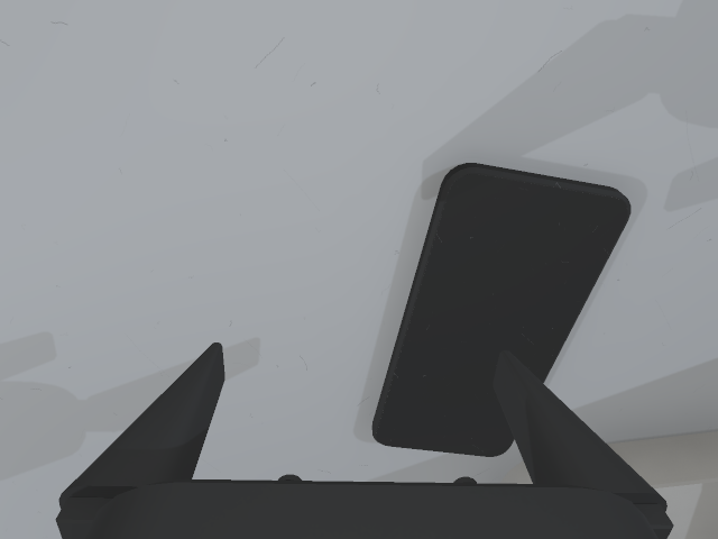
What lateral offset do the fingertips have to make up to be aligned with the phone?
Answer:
I'd say 5.8 cm right.
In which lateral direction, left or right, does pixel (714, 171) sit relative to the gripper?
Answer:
Pixel (714, 171)? right.
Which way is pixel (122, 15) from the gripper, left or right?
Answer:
Confirmed: left.
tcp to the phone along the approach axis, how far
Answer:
I'd say 5.6 cm.
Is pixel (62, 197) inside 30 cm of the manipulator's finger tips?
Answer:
yes
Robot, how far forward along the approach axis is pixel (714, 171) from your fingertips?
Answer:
Something like 5.9 cm.
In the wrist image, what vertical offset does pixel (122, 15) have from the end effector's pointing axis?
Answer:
9.9 cm up.
